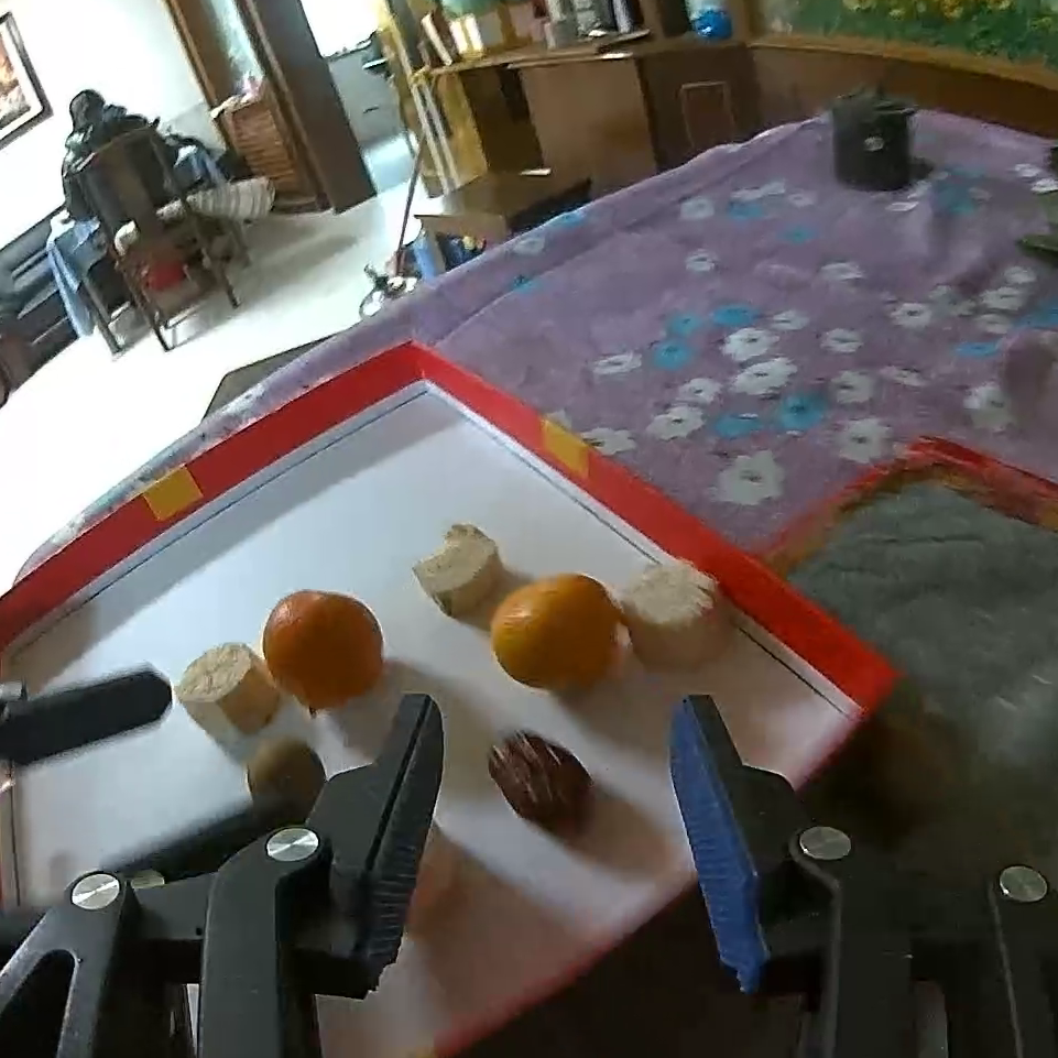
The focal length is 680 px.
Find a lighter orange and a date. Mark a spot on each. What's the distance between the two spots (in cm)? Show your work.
Lighter orange: pixel (557, 629), depth ≈ 16.7 cm
Date: pixel (537, 777), depth ≈ 15.2 cm
Difference in the image plane ≈ 3.4 cm
Depth difference = 16.7 - 15.2 = 1.5 cm
Distance = √(difference in the image plane² + depth difference²) = √(3.4² + 1.5²) = 3.7 cm
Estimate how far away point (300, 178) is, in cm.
328.4
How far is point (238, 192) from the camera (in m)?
2.55
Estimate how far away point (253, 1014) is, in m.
0.05
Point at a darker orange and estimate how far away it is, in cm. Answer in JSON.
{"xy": [323, 649], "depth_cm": 17.4}
